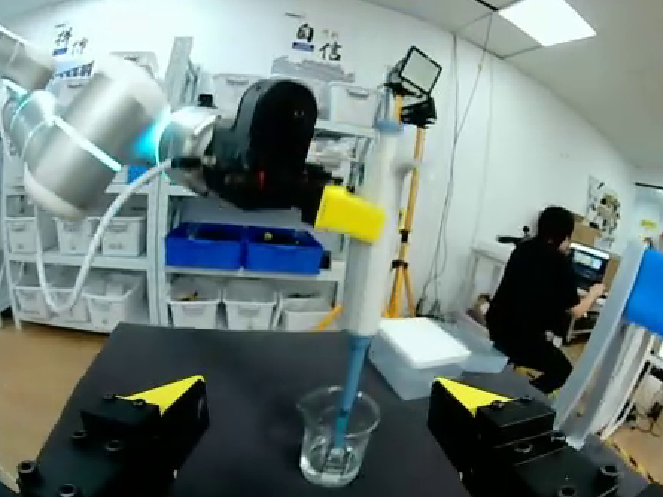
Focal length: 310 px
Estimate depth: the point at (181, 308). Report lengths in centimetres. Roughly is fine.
about 160cm
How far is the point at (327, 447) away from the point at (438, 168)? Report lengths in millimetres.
about 2482mm
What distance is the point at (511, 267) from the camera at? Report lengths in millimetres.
about 1400mm
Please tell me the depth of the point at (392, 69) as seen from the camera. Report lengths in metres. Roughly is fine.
about 1.44m
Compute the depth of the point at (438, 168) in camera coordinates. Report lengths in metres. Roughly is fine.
about 2.39m
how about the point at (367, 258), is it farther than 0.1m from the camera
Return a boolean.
true
